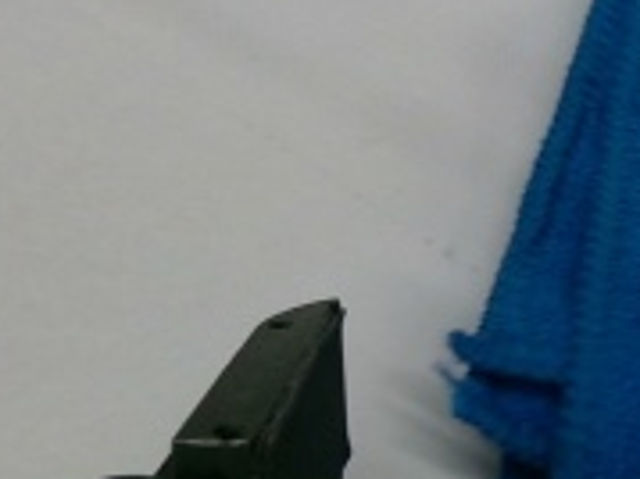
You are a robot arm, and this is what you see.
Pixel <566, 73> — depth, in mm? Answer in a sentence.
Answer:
Pixel <566, 73> appears at a camera distance of 167 millimetres.
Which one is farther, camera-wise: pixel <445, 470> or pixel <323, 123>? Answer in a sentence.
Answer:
Measured from the camera, the farther of pixel <445, 470> and pixel <323, 123> is pixel <323, 123>.
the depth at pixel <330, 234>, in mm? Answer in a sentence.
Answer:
The distance between the lens and pixel <330, 234> is 153 millimetres.
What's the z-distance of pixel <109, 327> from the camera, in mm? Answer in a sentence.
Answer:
The z-distance from the camera to pixel <109, 327> is 149 millimetres.
